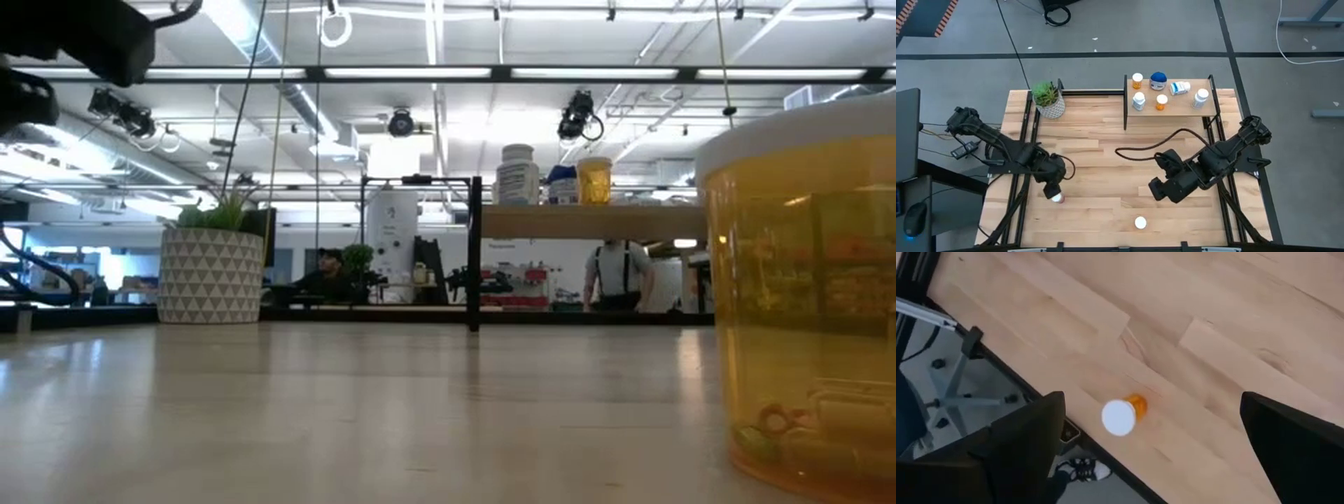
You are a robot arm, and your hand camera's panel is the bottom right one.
alignment offset from the gripper's centerline to the orange bottle at (1122, 413):
Left: 20 millimetres and down: 131 millimetres.
fingertips to the orange bottle at (1122, 413) along approach axis:
195 millimetres.
